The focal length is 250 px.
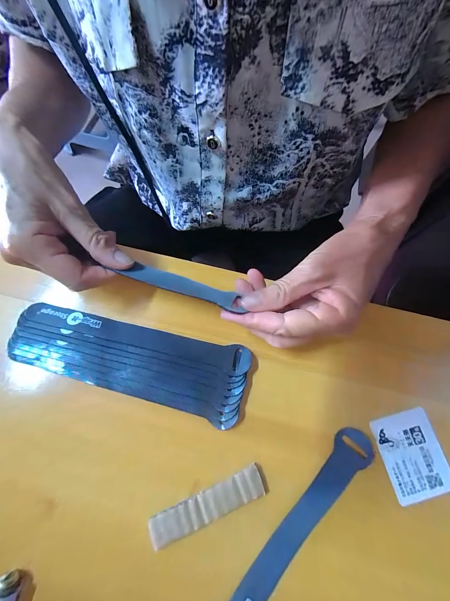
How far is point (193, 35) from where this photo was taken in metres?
0.148

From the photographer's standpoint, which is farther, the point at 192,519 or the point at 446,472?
the point at 446,472

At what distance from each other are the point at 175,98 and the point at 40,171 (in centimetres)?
11.2

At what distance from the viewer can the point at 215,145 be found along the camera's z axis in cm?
20.4

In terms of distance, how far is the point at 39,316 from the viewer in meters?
0.216

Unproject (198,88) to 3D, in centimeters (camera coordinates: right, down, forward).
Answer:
(-1.9, -14.8, 16.9)

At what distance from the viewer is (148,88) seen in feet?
0.598

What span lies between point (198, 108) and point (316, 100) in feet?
0.273

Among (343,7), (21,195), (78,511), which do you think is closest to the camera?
(343,7)

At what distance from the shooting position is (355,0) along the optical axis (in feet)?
0.422

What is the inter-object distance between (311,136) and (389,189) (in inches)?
3.20

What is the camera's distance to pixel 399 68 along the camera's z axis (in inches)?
5.74

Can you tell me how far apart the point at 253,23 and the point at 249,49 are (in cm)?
1.1

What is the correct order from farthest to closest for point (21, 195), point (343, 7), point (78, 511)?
1. point (78, 511)
2. point (21, 195)
3. point (343, 7)

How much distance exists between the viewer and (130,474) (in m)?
0.197

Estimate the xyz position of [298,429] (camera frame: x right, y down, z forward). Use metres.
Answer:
(0.062, 0.108, 0.212)

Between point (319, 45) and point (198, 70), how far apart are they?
7.6 centimetres

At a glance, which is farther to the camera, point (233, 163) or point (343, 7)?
point (233, 163)

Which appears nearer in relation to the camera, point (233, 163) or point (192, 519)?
point (192, 519)

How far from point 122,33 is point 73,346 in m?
0.225

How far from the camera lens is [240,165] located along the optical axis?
0.227m

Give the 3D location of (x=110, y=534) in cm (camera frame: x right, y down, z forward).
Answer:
(-8.8, 17.8, 19.2)

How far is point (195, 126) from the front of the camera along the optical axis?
196 millimetres
